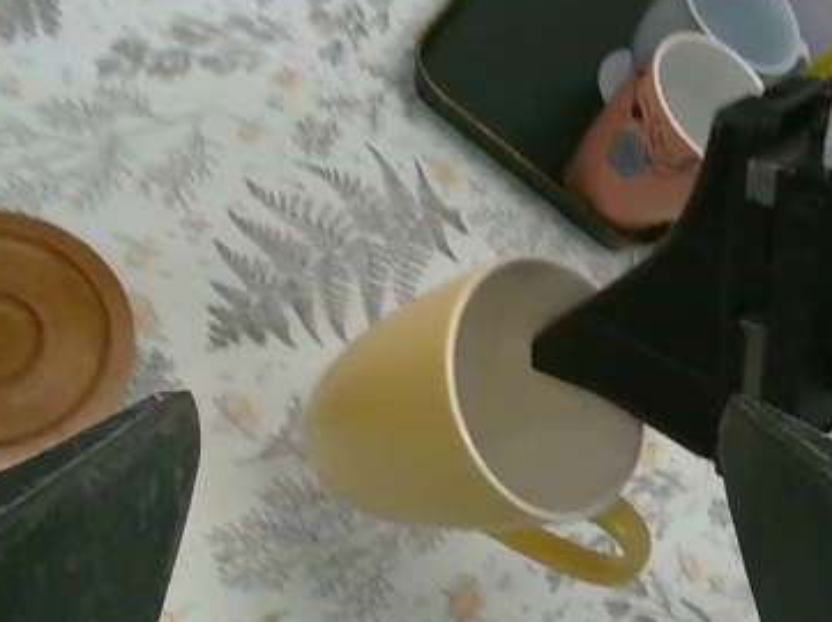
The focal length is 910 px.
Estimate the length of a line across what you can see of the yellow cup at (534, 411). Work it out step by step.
Actual span ≈ 9.8 cm
Opposite edges: (345, 352), (640, 444)
Apparent span = √((640 − 345)² + (444 − 352)²) = 309 px
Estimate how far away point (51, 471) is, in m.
0.11
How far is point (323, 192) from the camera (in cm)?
45.3
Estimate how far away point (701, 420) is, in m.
0.26
